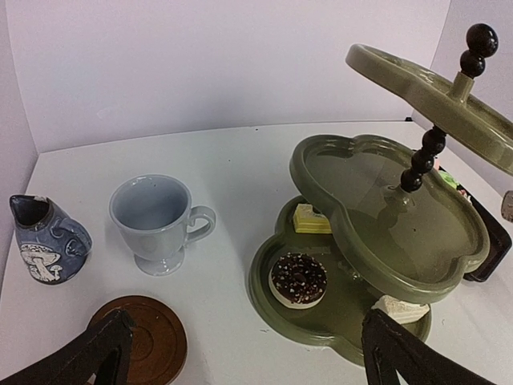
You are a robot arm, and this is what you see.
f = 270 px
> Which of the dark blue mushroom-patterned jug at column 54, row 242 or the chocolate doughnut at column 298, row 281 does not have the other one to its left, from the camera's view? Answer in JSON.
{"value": "the dark blue mushroom-patterned jug"}
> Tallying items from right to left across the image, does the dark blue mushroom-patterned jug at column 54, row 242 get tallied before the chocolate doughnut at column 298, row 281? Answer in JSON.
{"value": "no"}
